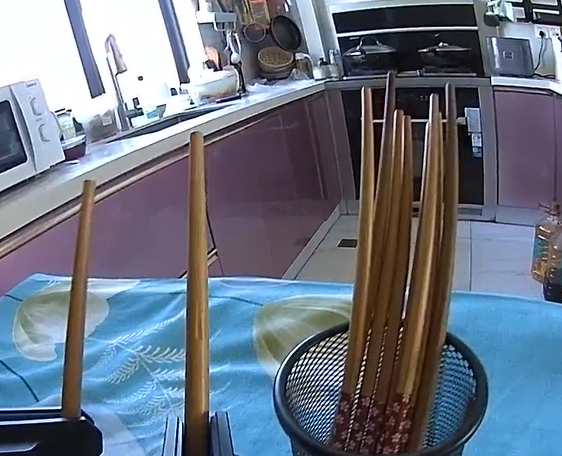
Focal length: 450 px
Of the two, the spot at pixel (x=71, y=84) and the spot at pixel (x=184, y=213), the farther is the spot at pixel (x=71, y=84).
In camera coordinates, the spot at pixel (x=383, y=312) has a depth of 0.20 m.
By my estimate, the spot at pixel (x=11, y=193) is 0.88 m from the camera.
The photo places the spot at pixel (x=230, y=112) at a depth of 1.45 m.
The spot at pixel (x=266, y=91) lies at roughly 2.12 m from the camera.
Seen from the camera, the spot at pixel (x=27, y=76) lies at a depth of 1.45 m.
From the spot at pixel (x=11, y=193) to the spot at pixel (x=230, y=112) it is 0.78 m.
